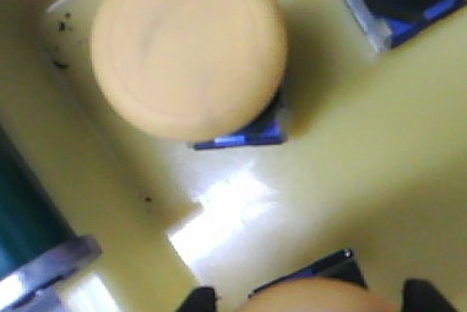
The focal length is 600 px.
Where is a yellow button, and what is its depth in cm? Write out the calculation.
Pixel: (190, 32)
Edge pixels: (91, 44), (286, 44)
Size in the image = 286 - 91 = 195 px
Physical size: about 3.8 cm
Depth = focal length * physical size / size in the image = 600 * 3.8 / 195 = 11.7 cm
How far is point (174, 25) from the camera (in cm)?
11.7
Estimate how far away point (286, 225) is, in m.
0.19
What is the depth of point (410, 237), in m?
0.19
